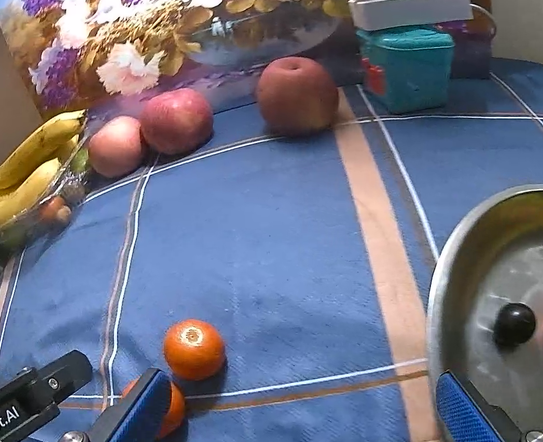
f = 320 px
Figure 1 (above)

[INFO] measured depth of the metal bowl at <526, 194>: 17 centimetres
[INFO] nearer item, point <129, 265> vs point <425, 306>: point <425, 306>
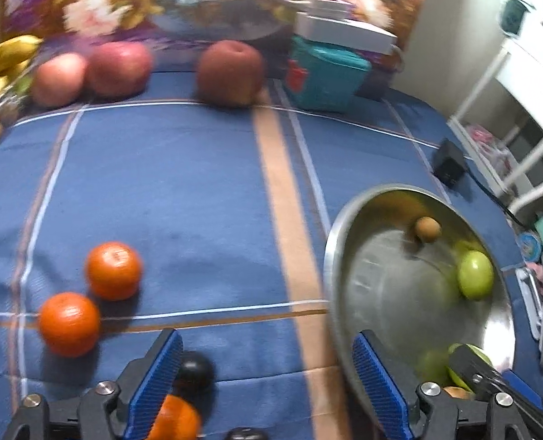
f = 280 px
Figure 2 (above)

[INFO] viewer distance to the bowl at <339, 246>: 18 centimetres
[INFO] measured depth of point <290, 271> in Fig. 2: 20 centimetres
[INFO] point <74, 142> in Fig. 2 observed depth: 22 centimetres
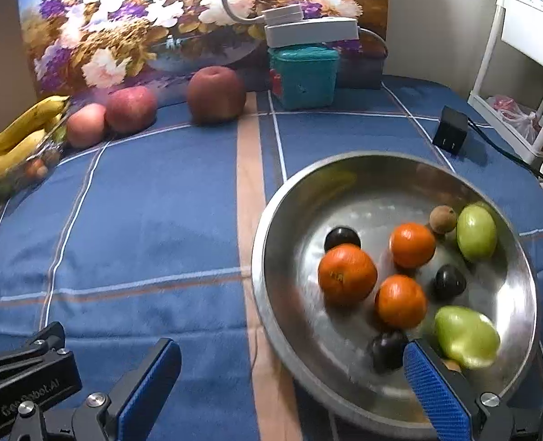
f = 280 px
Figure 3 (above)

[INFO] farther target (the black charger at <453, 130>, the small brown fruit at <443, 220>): the black charger
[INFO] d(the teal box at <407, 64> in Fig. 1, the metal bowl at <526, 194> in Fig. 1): 16 centimetres
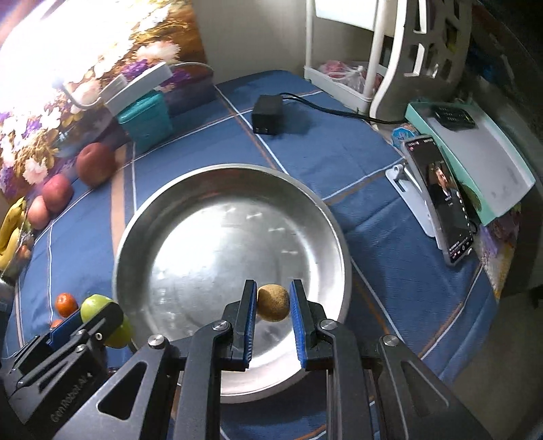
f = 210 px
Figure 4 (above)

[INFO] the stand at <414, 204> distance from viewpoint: 23 centimetres
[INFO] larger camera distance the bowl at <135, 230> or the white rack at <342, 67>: the white rack
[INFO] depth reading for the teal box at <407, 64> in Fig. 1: 25 centimetres
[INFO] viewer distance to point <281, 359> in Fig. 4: 16 centimetres
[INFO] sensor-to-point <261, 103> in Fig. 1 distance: 28 centimetres
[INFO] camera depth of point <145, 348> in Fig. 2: 14 centimetres
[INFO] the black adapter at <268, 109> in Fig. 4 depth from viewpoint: 26 centimetres
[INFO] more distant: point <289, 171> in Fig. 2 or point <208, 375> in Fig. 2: point <289, 171> in Fig. 2
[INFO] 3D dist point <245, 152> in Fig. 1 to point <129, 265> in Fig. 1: 15 centimetres
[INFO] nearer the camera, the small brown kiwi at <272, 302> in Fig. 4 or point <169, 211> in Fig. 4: the small brown kiwi at <272, 302> in Fig. 4
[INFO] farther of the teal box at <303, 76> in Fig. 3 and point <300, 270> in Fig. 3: the teal box at <303, 76> in Fig. 3
